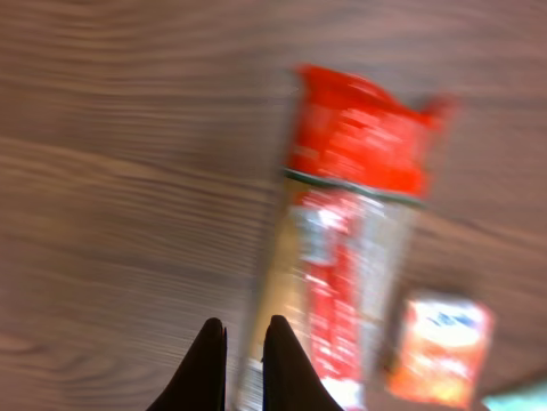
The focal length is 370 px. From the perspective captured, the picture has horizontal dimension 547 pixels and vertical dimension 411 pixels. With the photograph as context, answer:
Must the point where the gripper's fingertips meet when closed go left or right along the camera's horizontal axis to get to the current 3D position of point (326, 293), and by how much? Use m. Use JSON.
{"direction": "right", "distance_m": 0.042}

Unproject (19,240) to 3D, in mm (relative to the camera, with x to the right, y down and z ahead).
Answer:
(-194, 27, 265)

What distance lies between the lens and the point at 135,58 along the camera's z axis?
0.242 meters

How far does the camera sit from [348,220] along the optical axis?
0.224m

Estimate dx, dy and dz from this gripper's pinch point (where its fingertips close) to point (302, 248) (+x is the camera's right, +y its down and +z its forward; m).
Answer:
(0.027, -0.007, 0.142)

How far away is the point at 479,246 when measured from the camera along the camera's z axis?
270 millimetres

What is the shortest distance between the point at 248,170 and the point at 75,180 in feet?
0.416

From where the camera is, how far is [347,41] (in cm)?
24.2

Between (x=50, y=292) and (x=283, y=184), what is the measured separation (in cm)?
20.0

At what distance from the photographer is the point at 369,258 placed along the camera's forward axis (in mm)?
234

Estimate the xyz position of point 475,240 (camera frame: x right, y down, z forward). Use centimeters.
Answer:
(14.0, 2.4, 26.9)

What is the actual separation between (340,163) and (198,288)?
0.454ft

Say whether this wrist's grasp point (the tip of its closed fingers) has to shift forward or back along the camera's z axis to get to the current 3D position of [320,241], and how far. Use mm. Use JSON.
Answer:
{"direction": "forward", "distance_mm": 128}

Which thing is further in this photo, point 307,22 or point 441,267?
point 441,267

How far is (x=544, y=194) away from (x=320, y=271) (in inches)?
6.45

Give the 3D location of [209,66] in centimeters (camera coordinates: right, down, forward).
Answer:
(-4.3, -9.2, 24.4)

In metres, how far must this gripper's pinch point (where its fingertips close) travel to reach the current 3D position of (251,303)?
0.187

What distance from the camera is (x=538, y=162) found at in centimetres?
25.9

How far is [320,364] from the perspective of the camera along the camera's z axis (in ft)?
0.796

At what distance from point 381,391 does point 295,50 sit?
10.17 inches

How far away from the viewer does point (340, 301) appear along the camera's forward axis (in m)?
0.232

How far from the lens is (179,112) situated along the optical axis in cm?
24.9

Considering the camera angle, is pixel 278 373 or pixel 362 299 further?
pixel 362 299

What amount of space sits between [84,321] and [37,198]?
10.3cm

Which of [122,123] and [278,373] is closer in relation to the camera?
[278,373]

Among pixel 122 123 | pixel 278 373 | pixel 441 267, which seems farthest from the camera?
pixel 441 267

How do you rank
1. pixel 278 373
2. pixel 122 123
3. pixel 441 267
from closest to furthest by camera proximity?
pixel 278 373 < pixel 122 123 < pixel 441 267
